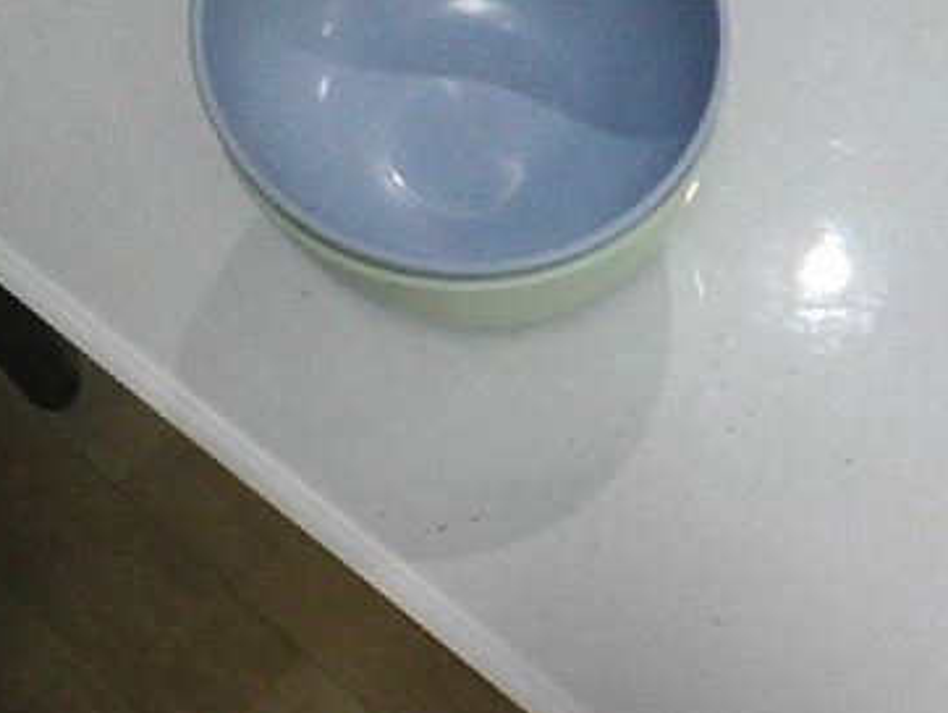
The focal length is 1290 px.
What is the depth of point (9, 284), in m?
0.39
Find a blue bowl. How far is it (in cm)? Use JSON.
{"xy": [462, 95], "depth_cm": 38.7}
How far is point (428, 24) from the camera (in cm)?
38.6
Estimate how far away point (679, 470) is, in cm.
36.5
